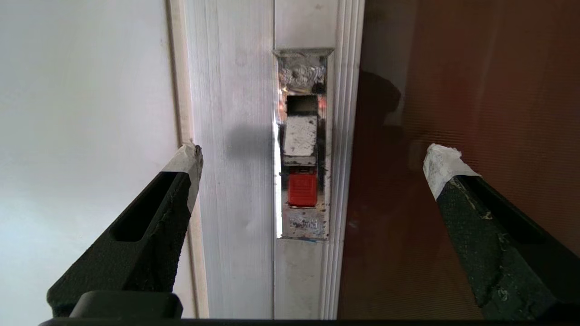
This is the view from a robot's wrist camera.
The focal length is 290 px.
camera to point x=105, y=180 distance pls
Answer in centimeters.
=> 38.4 centimeters
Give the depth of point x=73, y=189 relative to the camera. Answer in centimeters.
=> 39.4 centimeters
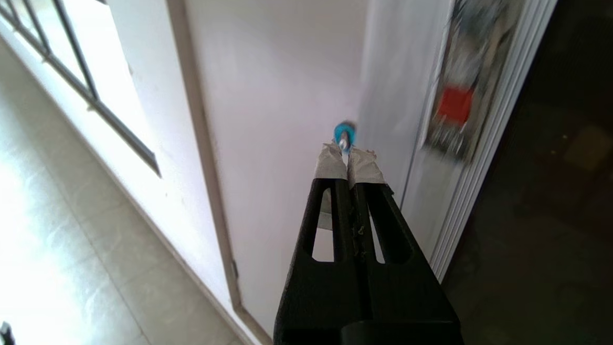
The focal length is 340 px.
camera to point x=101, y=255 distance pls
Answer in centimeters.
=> 175.7 centimeters
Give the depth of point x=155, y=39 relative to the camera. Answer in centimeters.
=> 81.5 centimeters
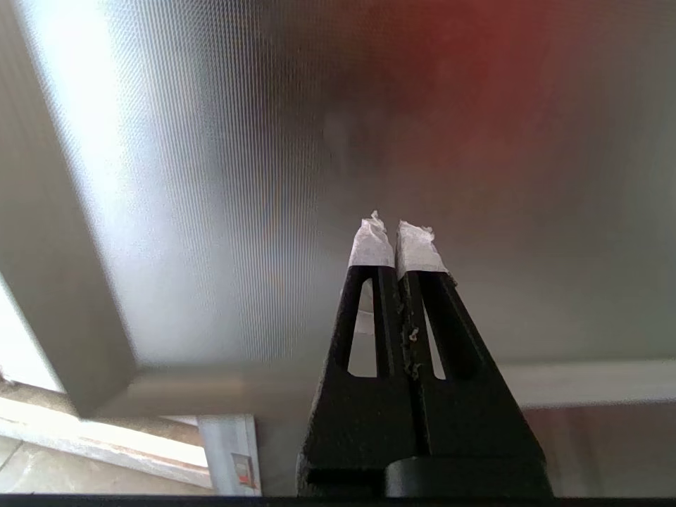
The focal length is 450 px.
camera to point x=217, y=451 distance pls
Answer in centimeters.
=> 55.1 centimeters
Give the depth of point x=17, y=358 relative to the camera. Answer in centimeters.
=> 96.4 centimeters
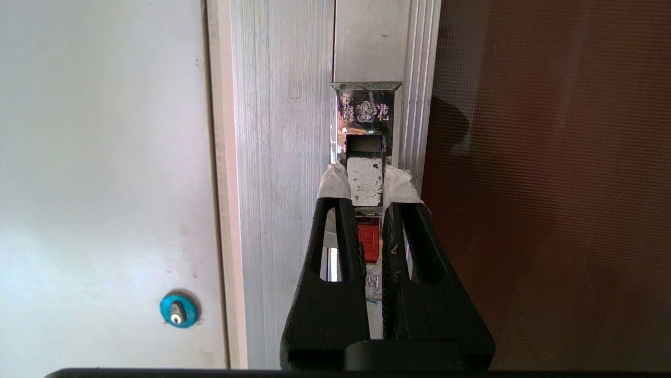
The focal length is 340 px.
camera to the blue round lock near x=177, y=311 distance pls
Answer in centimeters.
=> 39.8 centimeters
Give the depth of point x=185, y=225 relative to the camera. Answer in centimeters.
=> 37.6 centimeters
